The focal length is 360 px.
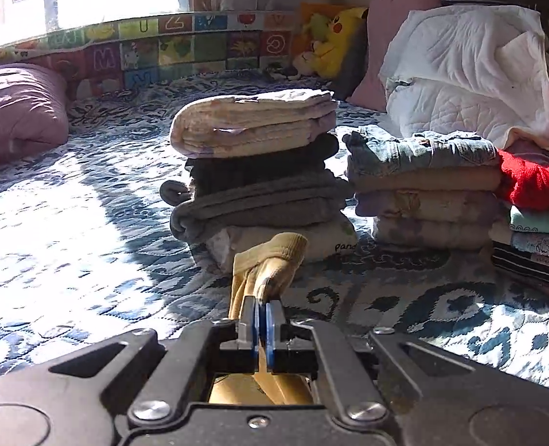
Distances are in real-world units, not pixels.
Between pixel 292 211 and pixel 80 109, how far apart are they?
4.429ft

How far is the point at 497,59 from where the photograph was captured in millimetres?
703

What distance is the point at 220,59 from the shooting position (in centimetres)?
164.6

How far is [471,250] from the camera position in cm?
51.6

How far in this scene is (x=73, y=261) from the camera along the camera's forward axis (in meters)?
0.492

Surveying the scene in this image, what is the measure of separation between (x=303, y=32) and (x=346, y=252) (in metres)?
1.575

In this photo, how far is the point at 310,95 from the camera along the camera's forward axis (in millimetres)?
488

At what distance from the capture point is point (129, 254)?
508mm

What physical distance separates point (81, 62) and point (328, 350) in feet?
5.644

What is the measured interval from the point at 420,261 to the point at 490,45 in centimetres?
63.4

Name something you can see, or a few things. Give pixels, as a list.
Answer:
- sleeve cuff (275, 262)

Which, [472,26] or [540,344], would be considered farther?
[472,26]

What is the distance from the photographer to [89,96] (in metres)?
1.462

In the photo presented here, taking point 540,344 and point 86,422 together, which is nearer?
point 86,422

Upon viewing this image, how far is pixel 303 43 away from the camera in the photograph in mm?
1720

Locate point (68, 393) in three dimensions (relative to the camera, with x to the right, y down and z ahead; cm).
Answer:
(-4.1, 3.5, 5.9)

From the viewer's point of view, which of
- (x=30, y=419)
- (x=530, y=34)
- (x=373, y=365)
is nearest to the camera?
(x=30, y=419)

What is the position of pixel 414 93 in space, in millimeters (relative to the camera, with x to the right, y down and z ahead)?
(384, -350, 893)
